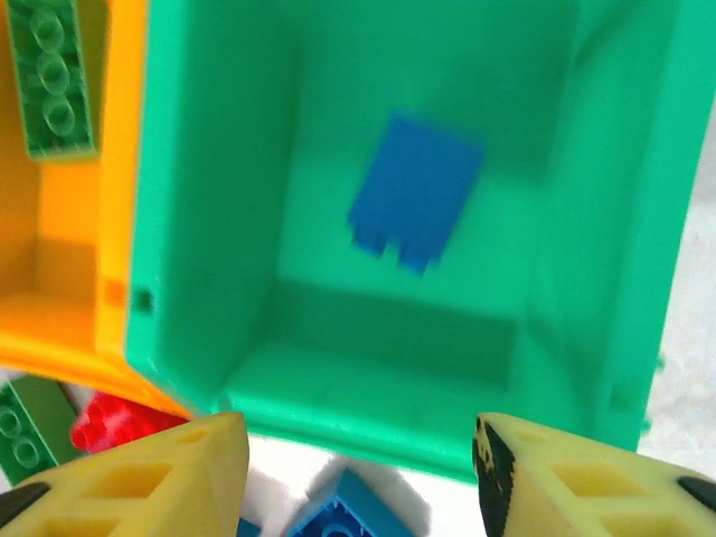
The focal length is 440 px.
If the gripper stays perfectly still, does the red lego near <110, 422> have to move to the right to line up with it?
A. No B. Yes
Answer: B.
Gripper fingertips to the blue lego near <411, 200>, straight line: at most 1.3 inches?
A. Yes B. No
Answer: B.
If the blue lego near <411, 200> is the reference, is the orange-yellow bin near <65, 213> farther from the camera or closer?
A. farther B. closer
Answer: A.
